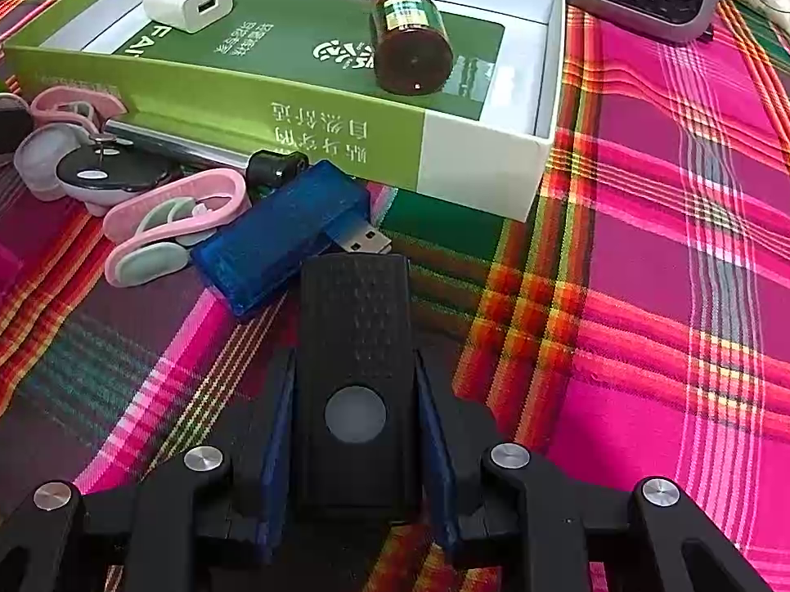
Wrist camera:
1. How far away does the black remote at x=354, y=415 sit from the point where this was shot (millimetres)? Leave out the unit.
101
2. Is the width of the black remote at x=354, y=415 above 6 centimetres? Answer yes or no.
no
